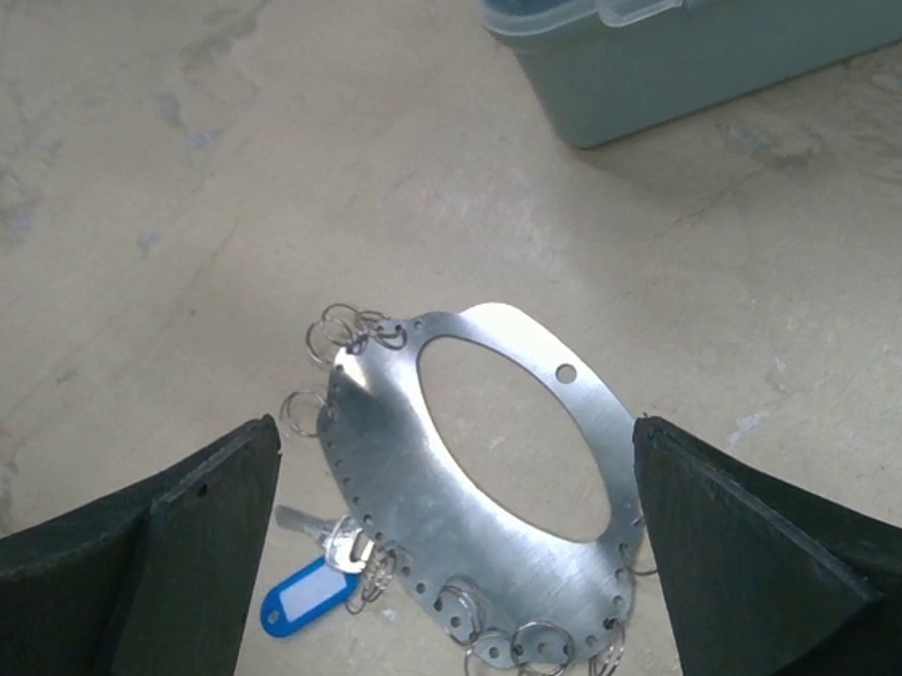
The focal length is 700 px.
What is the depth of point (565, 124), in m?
0.31
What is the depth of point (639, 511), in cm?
27.5
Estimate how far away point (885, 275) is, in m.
0.28
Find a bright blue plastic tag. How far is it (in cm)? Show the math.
Pixel: (313, 591)
Edge pixels: (262, 625), (340, 573)
Size in pixels = √((340 − 262)² + (625 − 573)²) = 94 px
True size ≈ 4.2 cm
Distance from the camera = focal length × true size ÷ size in pixels = 700 × 4.2 ÷ 94 = 31.3 cm
